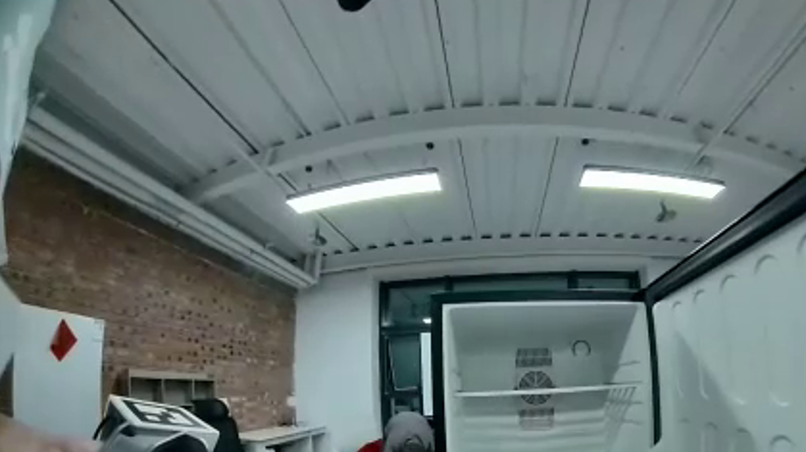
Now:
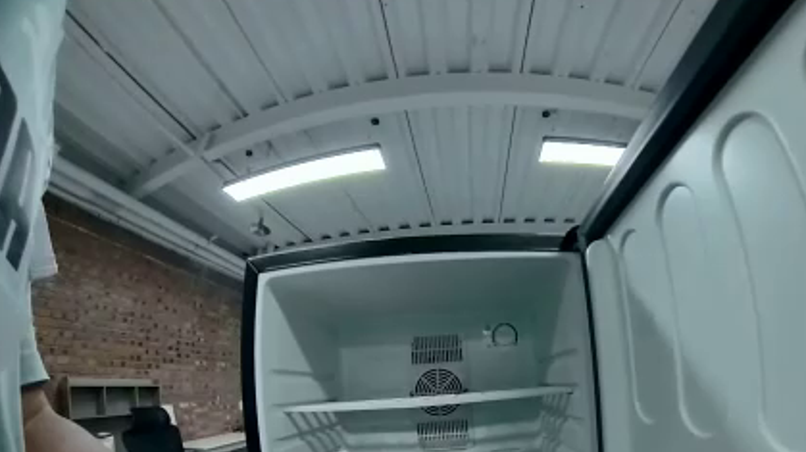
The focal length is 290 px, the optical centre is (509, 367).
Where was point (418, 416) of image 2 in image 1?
[520, 404]
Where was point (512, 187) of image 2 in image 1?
[550, 206]
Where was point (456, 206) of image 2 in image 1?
[497, 223]
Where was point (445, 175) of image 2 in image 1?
[489, 195]
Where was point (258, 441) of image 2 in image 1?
[443, 414]
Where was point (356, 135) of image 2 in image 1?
[414, 159]
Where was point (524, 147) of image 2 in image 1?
[564, 172]
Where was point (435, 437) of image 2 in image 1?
[531, 420]
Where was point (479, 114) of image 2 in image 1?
[525, 142]
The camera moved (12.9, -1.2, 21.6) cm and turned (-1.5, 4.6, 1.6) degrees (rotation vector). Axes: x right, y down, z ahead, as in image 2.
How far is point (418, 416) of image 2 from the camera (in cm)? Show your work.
Match in image 1: (520, 404)
Lens distortion: small
Without the rotation = (520, 404) rotated by (1.5, -4.6, -1.6) degrees = (498, 396)
Parallax in x = 498 - 418 = 80 px
Pixels from centre = 498 - 509 = -11 px
Depth = (focal length * move right - pixels from centre * move ahead) / parallax = (290 * 12.9 - (-11) * 21.6) / 80 = (3741 - (-237.6)) / 80 = 3978.6 / 80 = 49.7 cm
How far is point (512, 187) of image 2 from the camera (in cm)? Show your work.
Match in image 1: (550, 206)
Lens distortion: too large to triangulate
Depth ~ 255.6 cm
